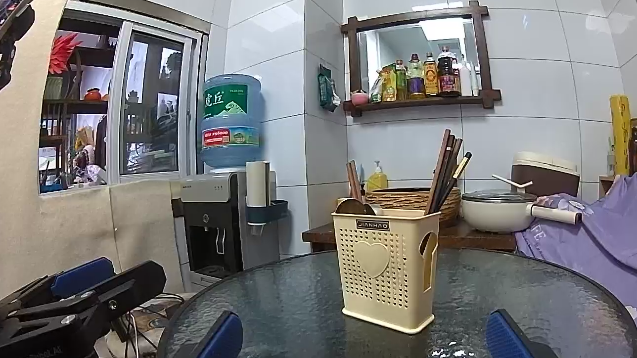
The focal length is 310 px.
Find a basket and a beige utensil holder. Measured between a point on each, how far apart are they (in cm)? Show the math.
Basket: at (392, 198), depth ≈ 108.2 cm
Beige utensil holder: at (389, 251), depth ≈ 38.5 cm
Gap in the image plane ≈ 14.7 cm
Depth gap = 108.2 - 38.5 = 69.7 cm
Total distance = sqrt(gap in the image plane^2 + depth gap^2) = sqrt(14.7^2 + 69.7^2) = 71.2 cm
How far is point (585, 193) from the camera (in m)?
1.17
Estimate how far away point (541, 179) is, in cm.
102.9
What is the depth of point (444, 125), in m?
1.38
